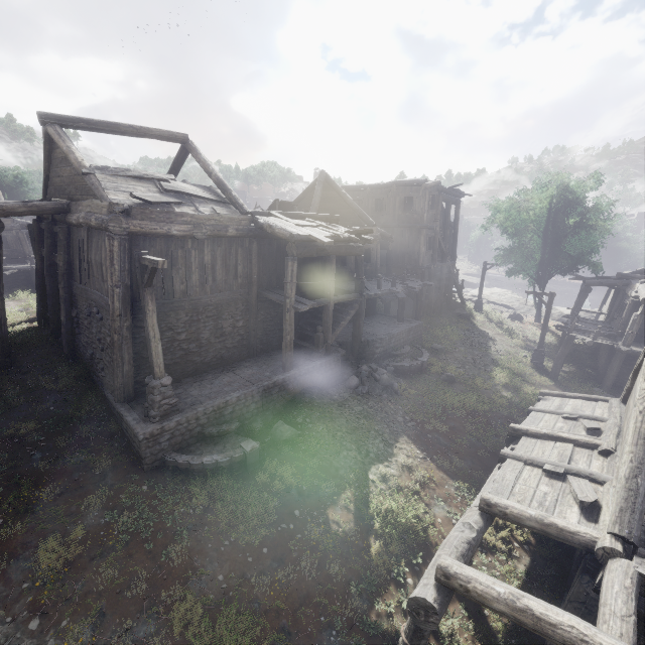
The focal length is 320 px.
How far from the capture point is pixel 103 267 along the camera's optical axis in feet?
32.4

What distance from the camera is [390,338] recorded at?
56.4 feet

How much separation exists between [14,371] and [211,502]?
9.42 metres

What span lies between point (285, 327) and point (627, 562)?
10.3 metres

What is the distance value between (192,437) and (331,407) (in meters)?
5.40

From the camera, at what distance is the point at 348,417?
12.8 m

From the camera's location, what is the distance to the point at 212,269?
11.9m

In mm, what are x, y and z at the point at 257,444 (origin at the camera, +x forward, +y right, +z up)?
(9633, -1942, -3657)

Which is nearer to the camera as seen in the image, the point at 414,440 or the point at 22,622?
the point at 22,622

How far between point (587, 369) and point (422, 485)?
1755 cm

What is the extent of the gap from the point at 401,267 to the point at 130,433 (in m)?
19.9

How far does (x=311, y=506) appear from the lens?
353 inches

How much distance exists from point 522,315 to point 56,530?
127 feet

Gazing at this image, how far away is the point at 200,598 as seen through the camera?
6504 mm

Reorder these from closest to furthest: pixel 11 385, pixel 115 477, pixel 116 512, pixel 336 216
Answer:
pixel 116 512, pixel 115 477, pixel 11 385, pixel 336 216

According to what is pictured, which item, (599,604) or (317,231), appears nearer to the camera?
(599,604)

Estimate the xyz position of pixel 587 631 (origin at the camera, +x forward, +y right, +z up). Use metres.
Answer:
(4.36, 3.58, -4.18)

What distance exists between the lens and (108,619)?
607 cm

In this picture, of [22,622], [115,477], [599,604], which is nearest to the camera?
[599,604]

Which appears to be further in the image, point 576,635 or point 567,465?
point 567,465

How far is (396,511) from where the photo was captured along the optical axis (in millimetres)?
8898

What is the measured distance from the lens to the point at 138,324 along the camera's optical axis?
10.4 meters

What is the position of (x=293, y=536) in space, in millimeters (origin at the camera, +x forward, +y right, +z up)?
(8109, -722, -5385)
